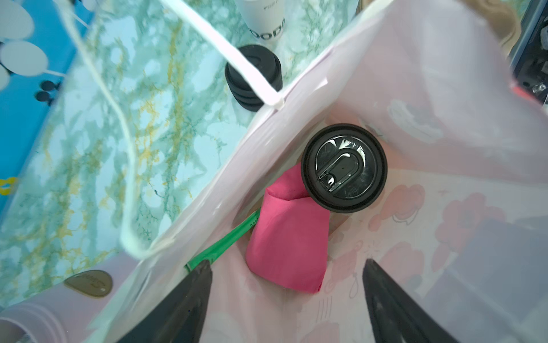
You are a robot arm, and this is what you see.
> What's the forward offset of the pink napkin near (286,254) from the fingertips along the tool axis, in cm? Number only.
9.5
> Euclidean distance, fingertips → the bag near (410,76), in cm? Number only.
11.6
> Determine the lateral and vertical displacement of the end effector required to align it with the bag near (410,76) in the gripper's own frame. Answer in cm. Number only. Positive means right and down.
[7.0, -7.8]
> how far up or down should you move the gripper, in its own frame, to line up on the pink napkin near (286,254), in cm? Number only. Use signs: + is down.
10.9
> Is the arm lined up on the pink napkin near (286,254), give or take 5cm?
No
